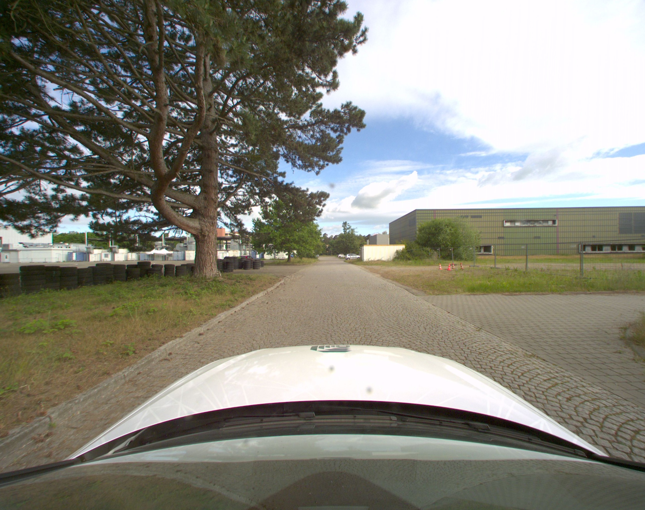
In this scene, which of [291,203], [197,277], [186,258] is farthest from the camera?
[186,258]

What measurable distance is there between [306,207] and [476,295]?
11.2 m

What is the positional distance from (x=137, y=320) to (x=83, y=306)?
253 centimetres

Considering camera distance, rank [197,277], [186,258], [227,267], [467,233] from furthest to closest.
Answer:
[186,258]
[467,233]
[227,267]
[197,277]

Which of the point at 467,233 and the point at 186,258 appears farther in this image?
the point at 186,258

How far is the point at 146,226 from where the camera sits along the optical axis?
1186 centimetres

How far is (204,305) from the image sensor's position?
6507 millimetres

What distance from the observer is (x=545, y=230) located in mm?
49482

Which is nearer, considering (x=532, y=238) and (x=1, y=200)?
(x=1, y=200)

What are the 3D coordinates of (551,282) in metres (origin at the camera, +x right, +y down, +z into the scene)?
(10.27, 1.28, 11.06)

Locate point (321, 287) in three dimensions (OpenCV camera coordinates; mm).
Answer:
(-236, 1538, 11168)

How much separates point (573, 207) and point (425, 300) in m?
63.7

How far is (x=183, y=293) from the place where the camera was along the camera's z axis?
8191 mm

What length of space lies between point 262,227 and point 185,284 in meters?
27.9

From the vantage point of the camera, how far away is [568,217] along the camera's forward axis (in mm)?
49442

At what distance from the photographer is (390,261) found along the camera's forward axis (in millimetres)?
33558

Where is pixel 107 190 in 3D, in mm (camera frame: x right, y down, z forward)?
(-8683, -2446, 9551)

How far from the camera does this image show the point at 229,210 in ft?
51.9

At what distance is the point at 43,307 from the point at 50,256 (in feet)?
313

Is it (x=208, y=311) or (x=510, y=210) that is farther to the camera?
(x=510, y=210)

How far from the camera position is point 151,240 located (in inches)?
598

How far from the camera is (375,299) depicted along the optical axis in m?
8.02

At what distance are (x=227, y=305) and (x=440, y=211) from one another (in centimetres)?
5125
